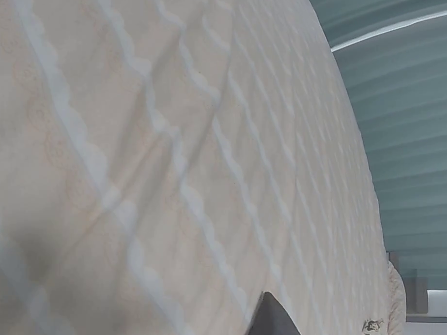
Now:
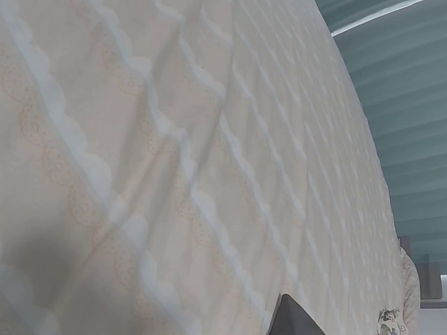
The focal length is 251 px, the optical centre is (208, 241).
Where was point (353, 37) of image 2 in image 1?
[350, 53]
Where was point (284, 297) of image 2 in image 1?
[266, 295]
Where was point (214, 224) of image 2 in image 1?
[201, 219]
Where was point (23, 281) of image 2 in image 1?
[18, 254]
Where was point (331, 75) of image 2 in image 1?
[326, 88]
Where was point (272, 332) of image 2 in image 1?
[253, 328]
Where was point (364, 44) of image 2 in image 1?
[361, 61]
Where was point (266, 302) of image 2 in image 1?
[248, 299]
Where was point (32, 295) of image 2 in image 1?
[25, 267]
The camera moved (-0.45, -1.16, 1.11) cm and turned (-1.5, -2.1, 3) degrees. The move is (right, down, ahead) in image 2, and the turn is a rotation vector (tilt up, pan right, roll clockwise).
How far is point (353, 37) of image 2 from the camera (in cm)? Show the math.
Same point in image 1: (350, 53)
Lens distortion: too large to triangulate
Depth by eye ≈ 99.3 cm
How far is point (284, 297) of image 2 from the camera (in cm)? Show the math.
Same point in image 1: (266, 295)
Lens distortion: small
Corrected for the turn = (266, 295) rotated by (1.5, 2.1, -3) degrees = (278, 285)
Shift in y = 285 − 297 = -12 px
Pixels from centre = 285 − 241 = 44 px
Depth = (focal length × move down − pixels from centre × move ahead) / shift = (251 × (-1.16) − 44 × 1.11) / (-12) = (-291.16 − 48.84) / (-12) = -340 / (-12) = 28.3 cm
